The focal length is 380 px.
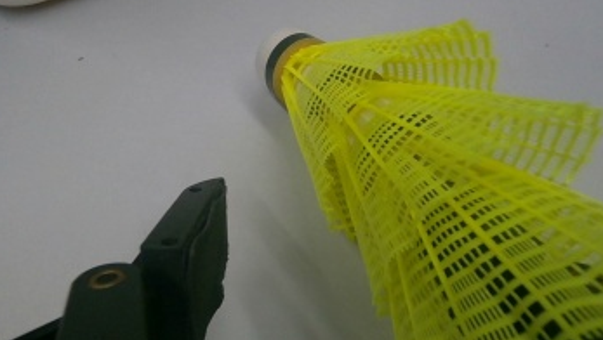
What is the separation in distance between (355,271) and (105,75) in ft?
0.46

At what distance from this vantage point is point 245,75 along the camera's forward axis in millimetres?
164

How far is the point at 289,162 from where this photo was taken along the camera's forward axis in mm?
138

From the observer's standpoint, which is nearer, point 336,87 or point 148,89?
point 336,87

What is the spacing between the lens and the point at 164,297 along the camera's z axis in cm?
6.6

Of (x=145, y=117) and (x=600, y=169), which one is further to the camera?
(x=145, y=117)

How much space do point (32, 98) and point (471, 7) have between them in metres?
0.21

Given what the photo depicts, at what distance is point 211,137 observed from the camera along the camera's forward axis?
145 mm

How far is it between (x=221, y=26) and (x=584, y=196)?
0.16 meters

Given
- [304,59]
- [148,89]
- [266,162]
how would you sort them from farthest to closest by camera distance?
[148,89] > [266,162] > [304,59]

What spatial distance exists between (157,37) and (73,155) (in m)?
0.07

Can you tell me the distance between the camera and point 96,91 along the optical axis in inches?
6.41

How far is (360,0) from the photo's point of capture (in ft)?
0.63

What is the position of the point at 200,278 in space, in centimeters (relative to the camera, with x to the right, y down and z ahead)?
(-2.0, 2.2, 7.4)

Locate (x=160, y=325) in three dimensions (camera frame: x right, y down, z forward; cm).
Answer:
(-2.5, 2.8, 6.7)

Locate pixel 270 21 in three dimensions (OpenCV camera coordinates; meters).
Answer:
(-0.015, -0.072, 0.185)

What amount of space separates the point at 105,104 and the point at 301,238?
0.10 m

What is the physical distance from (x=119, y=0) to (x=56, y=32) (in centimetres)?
3.6

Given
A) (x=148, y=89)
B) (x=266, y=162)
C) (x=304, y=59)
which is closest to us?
(x=304, y=59)

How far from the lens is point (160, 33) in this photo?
183 mm

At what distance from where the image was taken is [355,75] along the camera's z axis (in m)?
0.10

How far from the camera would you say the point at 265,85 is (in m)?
0.16

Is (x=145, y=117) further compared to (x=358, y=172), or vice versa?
(x=145, y=117)
